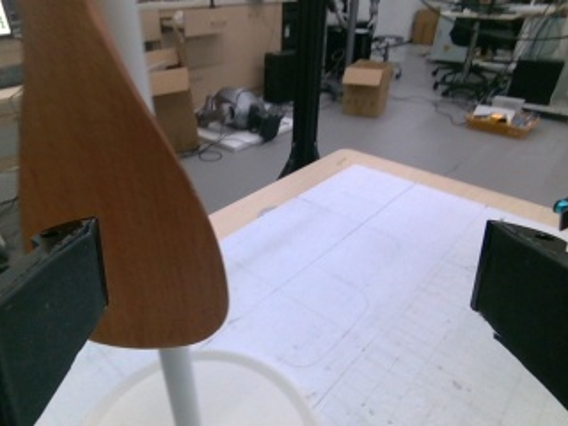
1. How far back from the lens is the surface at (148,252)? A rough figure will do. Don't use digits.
fifteen centimetres
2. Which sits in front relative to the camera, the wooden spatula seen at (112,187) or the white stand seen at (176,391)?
the wooden spatula
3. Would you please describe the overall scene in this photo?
A brown, wood-grained paddle-shaped object hangs in front of a white pole with a round white base, on a table with a white covering. Dark gripper fingers show at the left and right edges. Behind the table is a cluttered workspace with a grey floor, cardboard boxes, desks, cables and an office chair.
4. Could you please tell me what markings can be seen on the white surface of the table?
Thin, faint lines and smudges
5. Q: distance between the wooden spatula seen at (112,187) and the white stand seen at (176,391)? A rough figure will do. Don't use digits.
sixteen centimetres
